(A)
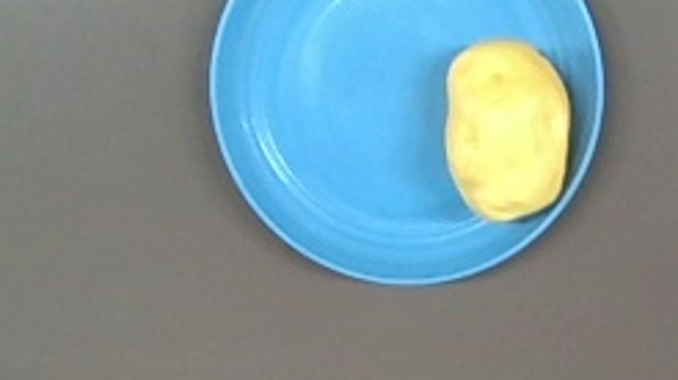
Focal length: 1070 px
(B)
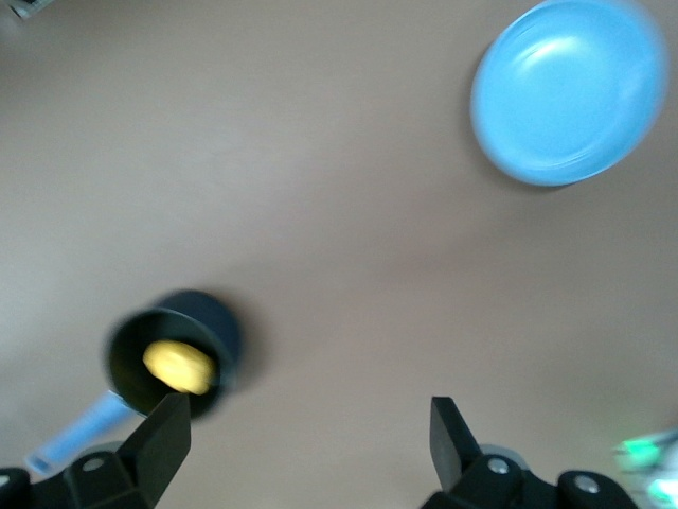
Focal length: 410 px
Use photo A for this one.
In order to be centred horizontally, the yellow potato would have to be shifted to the left.
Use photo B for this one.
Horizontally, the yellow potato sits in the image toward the left.
